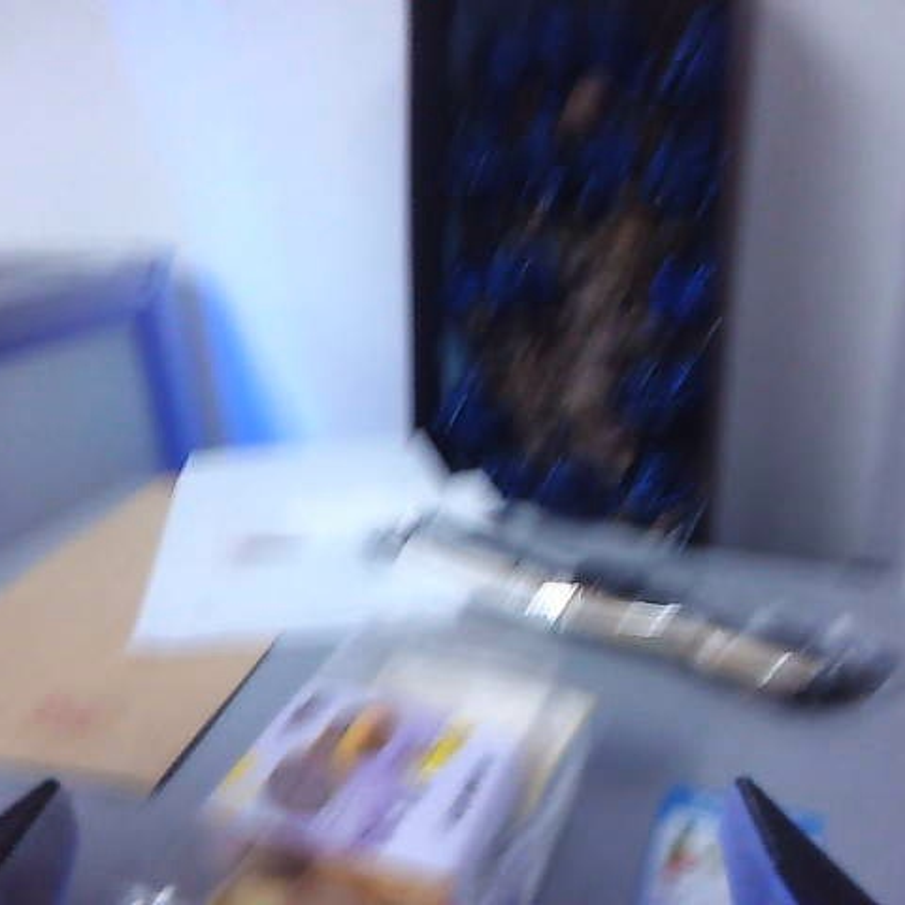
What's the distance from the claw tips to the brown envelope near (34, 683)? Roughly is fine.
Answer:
~288 mm.
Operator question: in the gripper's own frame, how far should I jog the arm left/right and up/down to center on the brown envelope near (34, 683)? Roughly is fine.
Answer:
Left by 164 mm / down by 167 mm.
